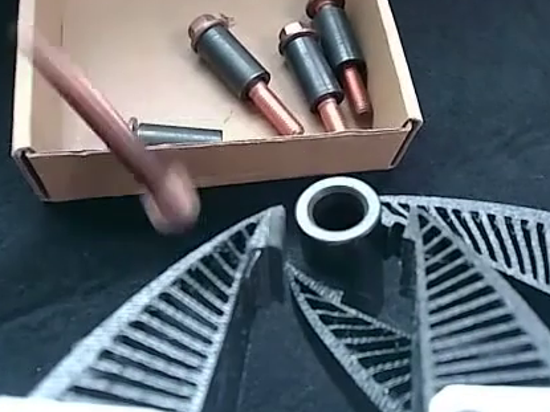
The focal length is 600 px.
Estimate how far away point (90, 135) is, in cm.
23.6
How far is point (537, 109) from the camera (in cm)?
27.5
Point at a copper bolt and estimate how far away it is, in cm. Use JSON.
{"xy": [271, 106], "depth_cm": 24.7}
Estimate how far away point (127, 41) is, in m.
0.26
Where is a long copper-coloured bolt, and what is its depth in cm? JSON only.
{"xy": [326, 5], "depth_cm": 27.3}
